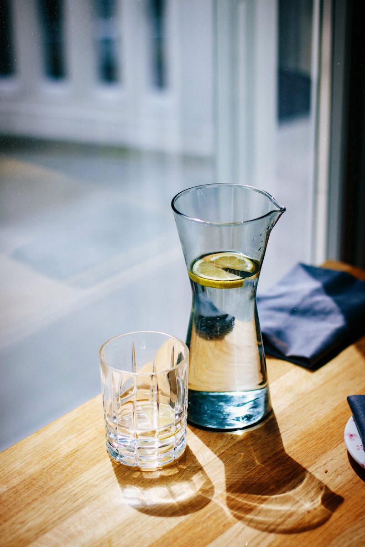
Find the difference in distance from the camera, point <31, 251> versus the carafe rim located at <235, 222>.

It's 0.212m farther away.

How long would a straight line from the glass carafe located at <224, 301> to the lemon slice in water located at <222, 270> be?

About 0.029m.

Next, the distance between the glass base located at <228, 408> and the lemon slice located at <213, 276>.

Roughly 0.131m.

Distance of the lemon slice in water located at <222, 270> from the lens?

It's roughly 0.803m from the lens.

Give the depth of the lemon slice located at <213, 276> relative to the camera.

The depth is 0.798m.

